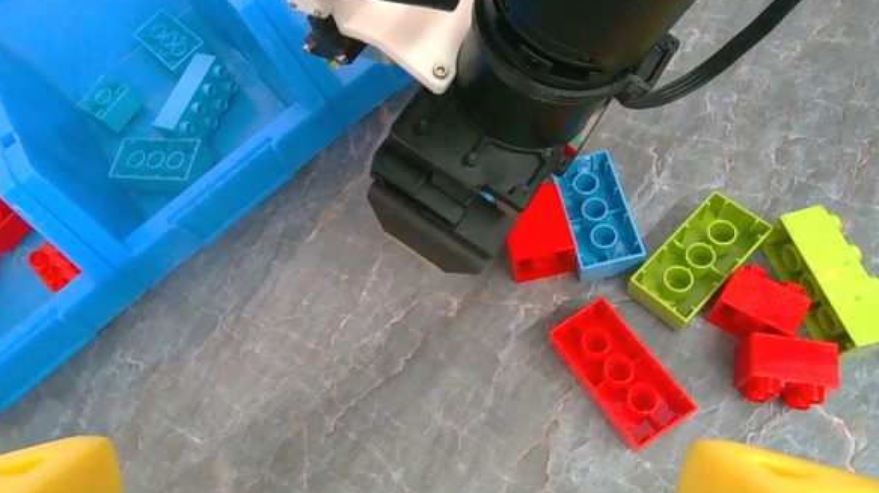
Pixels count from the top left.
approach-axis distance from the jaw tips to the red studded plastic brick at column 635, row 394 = 14.3 centimeters.
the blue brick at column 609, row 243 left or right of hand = Right.
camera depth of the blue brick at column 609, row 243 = 30.1 centimeters.
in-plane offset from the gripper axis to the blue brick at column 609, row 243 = 10.8 centimeters to the right, 5.8 centimeters down.
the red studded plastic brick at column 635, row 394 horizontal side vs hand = Right.
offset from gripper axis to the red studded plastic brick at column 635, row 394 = 10.8 centimeters to the right, 10.4 centimeters down.
